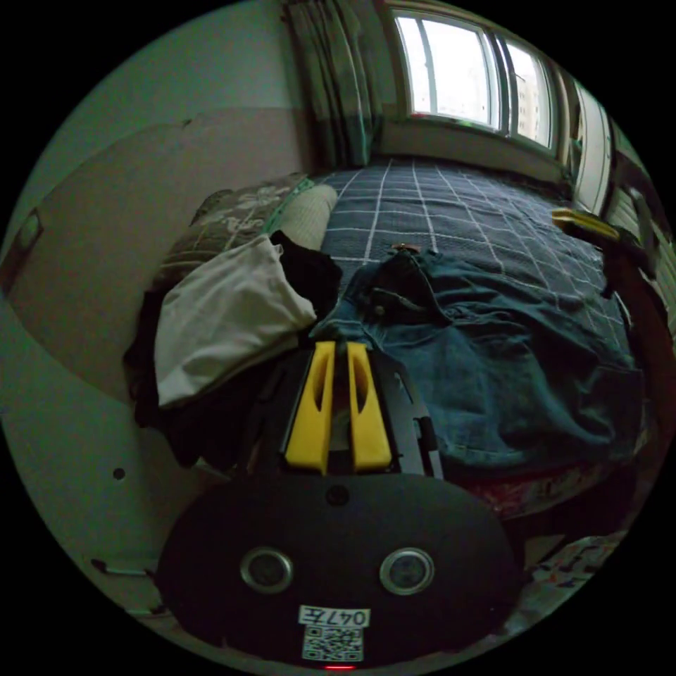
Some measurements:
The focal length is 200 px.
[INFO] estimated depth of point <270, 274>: 21 cm
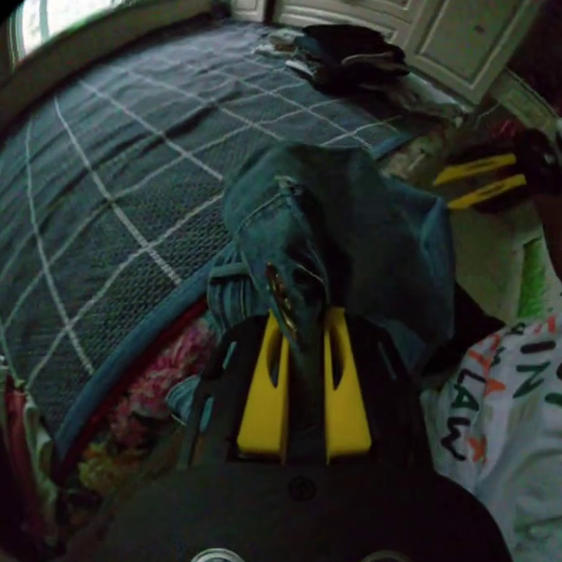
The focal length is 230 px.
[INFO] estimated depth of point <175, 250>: 34 cm
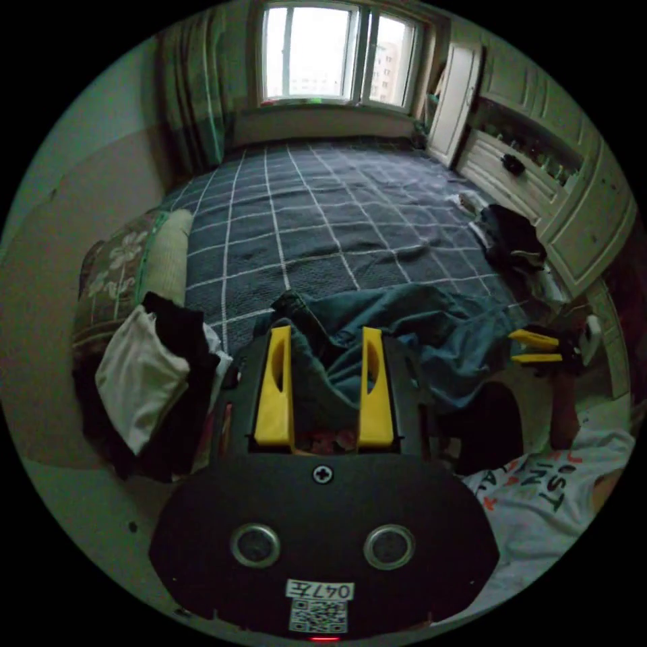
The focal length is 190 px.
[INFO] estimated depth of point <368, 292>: 47 cm
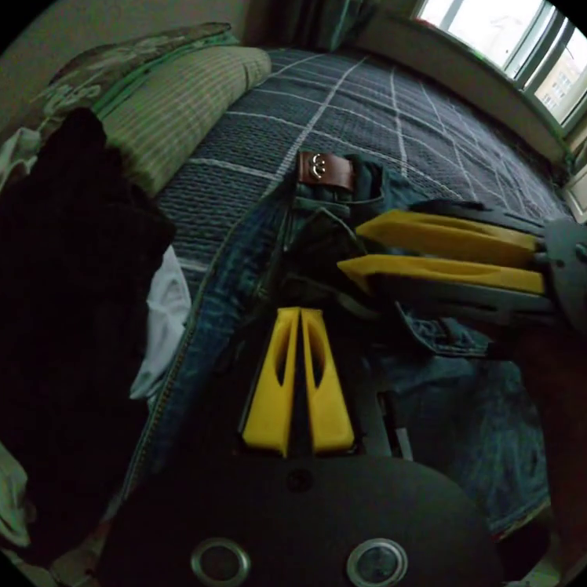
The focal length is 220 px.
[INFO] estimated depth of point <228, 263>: 19 cm
